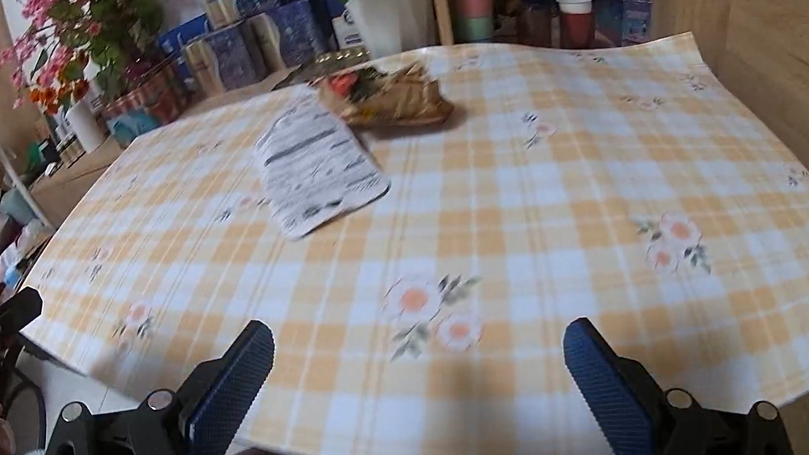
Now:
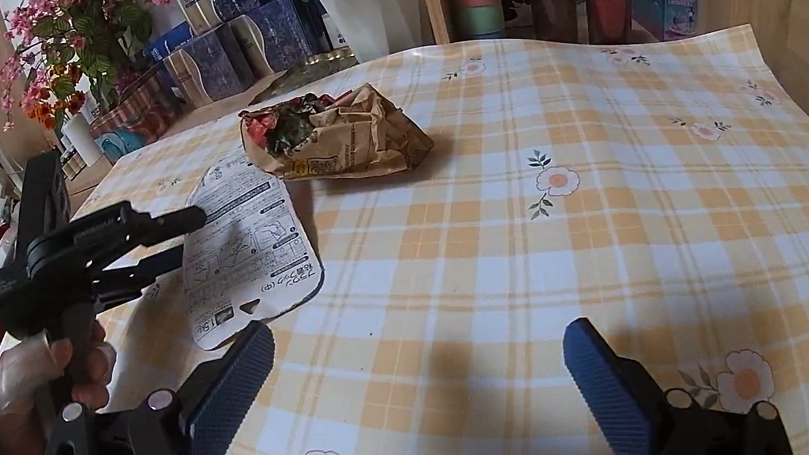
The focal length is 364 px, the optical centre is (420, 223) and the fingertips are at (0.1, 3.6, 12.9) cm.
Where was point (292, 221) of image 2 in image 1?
[359, 152]
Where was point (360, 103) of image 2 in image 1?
[413, 73]
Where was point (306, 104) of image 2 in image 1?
[371, 73]
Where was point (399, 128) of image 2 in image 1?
[436, 93]
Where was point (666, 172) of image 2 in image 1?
[616, 126]
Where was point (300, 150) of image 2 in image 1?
[371, 100]
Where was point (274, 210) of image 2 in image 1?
[343, 145]
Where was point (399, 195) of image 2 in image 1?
[433, 138]
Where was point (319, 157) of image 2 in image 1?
[384, 106]
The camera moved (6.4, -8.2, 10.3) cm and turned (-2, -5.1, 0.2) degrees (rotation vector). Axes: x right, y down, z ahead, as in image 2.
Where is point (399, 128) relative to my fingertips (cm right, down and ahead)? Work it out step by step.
Match in image 1: (436, 93)
Lens distortion: small
With the camera's turn undone = (436, 93) rotated by (2, 5.1, -0.2) degrees = (469, 77)
Disparity in x = 469 - 399 = 70 px
Pixels from centre = 469 - 420 = 49 px
Depth = (focal length * move right - pixels from centre * move ahead) / disparity = (364 * 6.4 - 49 * 10.3) / 70 = (2329.6 - 504.7) / 70 = 1824.9 / 70 = 26.1 cm
Right of the camera = (x - centre x) * depth / focal length = (399 - 420) * 26.1 / 364 = -1.5 cm
Down from the camera = (y - centre y) * depth / focal length = (128 - 223) * 26.1 / 364 = -6.8 cm
From the fingertips = (right, down, depth) - fingertips = (-1.5, -6.8, 26.1) - (0.1, 3.6, 12.9) = (-1.6, -10.4, 13.2) cm
Would closing now pinch that exact spot? no
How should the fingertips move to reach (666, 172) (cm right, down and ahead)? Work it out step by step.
Match in image 1: (616, 126)
Lens distortion: too large to triangulate
Depth ≈ 22.0 cm
Right of the camera ≈ 18.0 cm
Down from the camera ≈ -3.7 cm
From the fingertips = (right, down, depth) - fingertips = (18.0, -3.7, 22.0) - (0.1, 3.6, 12.9) = (17.9, -7.3, 9.1) cm
Would closing now pinch that exact spot? no
